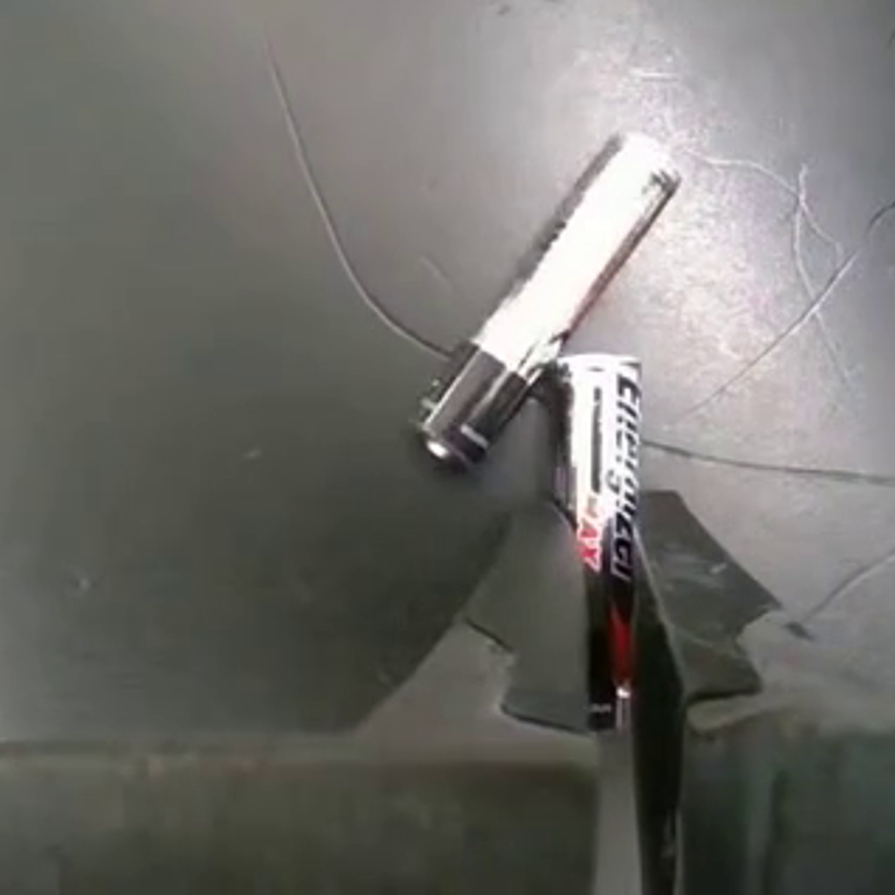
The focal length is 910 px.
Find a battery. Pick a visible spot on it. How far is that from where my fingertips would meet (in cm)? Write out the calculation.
Where the fingertips would meet: at (554, 548), depth ≈ 10.9 cm
Battery: at (626, 187), depth ≈ 9.8 cm
Ahead = object depth - fingertip depth = 9.8 - 10.9 = -1.1 cm
Right of the fingertips ≈ 0.7 cm
Down from the fingertips ≈ -4.1 cm
Distance = √(ahead² + right² + down²) = √((-1.1)² + 0.7² + (-4.1)²) = 4.3 cm
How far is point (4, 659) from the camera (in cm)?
9.7
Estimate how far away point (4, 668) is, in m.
0.10
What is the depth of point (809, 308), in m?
0.10
